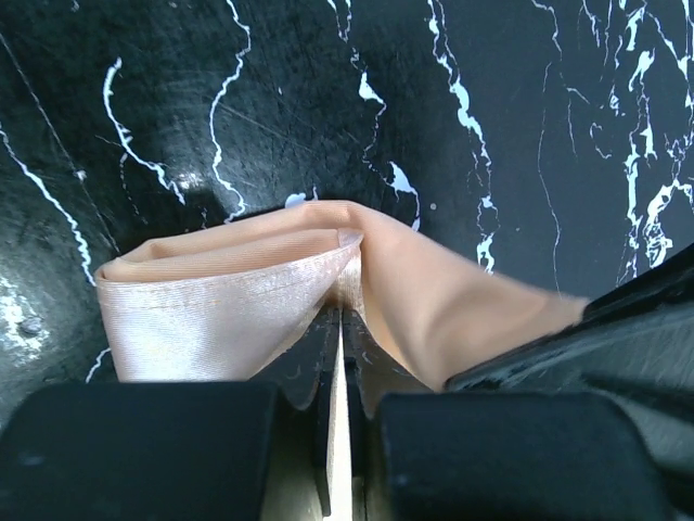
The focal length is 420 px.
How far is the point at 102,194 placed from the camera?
11.6 centimetres

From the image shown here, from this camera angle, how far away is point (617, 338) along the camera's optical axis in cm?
9.3

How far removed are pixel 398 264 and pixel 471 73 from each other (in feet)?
0.271

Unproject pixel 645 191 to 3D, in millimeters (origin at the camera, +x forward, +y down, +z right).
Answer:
(229, -40, 163)

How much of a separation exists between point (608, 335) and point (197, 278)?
0.102m

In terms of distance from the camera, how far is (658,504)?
2.9 centimetres

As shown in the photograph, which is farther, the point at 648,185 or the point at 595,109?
the point at 648,185

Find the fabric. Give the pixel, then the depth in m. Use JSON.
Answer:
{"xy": [228, 309], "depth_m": 0.119}

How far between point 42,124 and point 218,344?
7.3cm

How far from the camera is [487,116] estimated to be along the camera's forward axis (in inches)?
6.64

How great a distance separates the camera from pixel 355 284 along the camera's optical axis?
0.446ft

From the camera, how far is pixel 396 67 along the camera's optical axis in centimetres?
14.6

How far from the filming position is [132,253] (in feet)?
0.388

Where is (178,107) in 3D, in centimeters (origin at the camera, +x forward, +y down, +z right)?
(11.9, -4.4, -4.8)

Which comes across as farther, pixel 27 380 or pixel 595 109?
pixel 595 109

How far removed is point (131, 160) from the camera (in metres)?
0.117

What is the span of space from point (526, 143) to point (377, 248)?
0.092m

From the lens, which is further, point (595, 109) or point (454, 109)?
point (595, 109)
